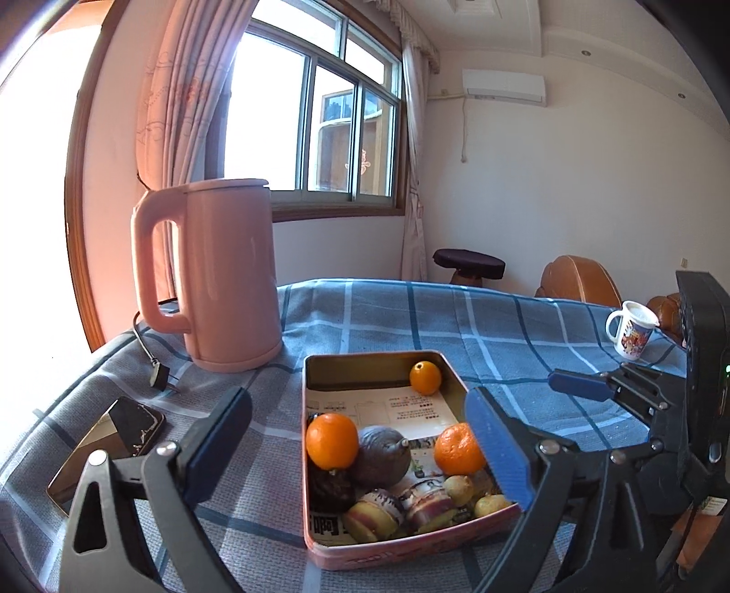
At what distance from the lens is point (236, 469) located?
187 millimetres

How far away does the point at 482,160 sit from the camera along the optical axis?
6.908 feet

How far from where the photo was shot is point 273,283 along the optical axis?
0.36 m

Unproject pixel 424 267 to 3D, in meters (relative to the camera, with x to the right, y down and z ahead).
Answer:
(0.638, -0.415, 2.555)

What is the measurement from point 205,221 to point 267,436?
0.749 ft

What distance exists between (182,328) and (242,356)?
0.08 meters

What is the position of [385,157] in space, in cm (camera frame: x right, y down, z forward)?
(24.7, -132.5, 211.6)

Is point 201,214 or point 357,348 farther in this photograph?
point 357,348

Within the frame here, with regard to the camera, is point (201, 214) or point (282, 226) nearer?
point (201, 214)

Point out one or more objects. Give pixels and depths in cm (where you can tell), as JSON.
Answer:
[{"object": "pink metal tin", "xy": [315, 543], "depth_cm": 10.8}, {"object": "printed mug", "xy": [632, 331]}, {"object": "phone", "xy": [110, 447]}, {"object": "orange", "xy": [332, 440], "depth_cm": 16.4}, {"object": "mandarin", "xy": [457, 448], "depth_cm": 18.8}, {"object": "small kumquat", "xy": [425, 377], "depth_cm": 28.9}]

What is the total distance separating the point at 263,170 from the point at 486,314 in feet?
4.04

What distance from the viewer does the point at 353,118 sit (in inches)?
62.99

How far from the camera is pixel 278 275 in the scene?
1336 mm

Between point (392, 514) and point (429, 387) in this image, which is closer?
point (392, 514)

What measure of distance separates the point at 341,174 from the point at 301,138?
18.82 inches

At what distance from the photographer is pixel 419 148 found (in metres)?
2.09

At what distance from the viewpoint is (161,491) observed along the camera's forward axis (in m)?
0.05

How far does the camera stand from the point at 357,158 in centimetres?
170.9
